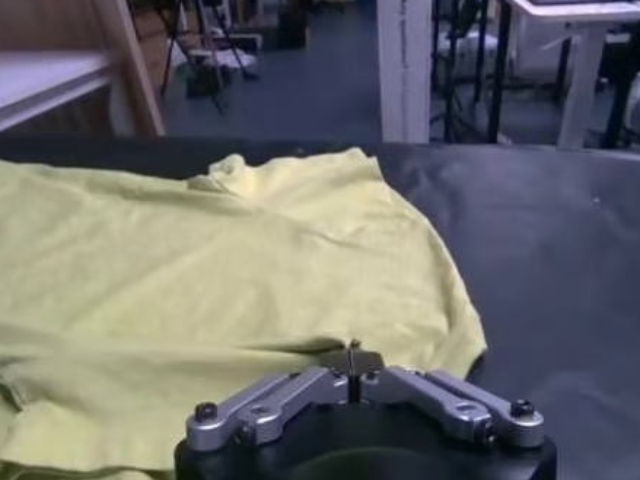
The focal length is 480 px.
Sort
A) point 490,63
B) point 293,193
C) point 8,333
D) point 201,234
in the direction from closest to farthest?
point 8,333 < point 201,234 < point 293,193 < point 490,63

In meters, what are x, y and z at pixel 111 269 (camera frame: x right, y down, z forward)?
(-0.156, 0.022, 0.359)

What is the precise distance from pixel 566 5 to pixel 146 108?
104.3 centimetres

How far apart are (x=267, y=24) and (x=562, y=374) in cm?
556.6

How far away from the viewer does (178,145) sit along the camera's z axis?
566 millimetres

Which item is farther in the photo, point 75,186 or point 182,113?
point 182,113

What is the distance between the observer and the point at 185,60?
4134 mm

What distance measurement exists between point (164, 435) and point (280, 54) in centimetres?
481.9

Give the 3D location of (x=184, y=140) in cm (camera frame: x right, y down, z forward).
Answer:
(-16.2, -11.8, 57.4)

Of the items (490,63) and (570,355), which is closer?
(570,355)

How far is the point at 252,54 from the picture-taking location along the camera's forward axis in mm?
4690

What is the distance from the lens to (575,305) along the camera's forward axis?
0.946ft

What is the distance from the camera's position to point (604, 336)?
0.27 m

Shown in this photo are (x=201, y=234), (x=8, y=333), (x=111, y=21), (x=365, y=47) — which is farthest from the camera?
(x=365, y=47)

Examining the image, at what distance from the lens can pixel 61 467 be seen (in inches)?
8.66

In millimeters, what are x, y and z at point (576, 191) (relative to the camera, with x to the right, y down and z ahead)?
(216, -40, 400)

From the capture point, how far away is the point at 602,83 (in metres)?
3.22

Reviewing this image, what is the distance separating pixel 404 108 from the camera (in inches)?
44.04

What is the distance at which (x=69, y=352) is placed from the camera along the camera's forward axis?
28.7cm

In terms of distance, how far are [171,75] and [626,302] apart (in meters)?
4.37

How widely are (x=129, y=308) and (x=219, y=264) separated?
0.07 m

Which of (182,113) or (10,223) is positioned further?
(182,113)

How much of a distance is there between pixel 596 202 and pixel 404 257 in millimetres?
176
